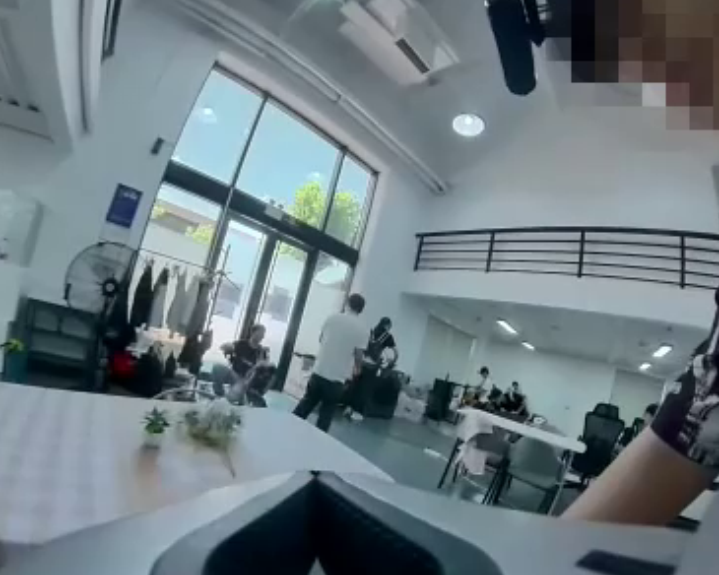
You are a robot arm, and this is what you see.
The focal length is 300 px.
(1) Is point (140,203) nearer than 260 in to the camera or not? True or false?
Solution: True
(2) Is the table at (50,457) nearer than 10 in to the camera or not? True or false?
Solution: False
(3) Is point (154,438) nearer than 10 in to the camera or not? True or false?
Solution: False
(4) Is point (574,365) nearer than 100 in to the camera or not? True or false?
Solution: False
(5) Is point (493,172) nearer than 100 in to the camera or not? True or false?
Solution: False
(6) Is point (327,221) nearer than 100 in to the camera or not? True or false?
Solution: False
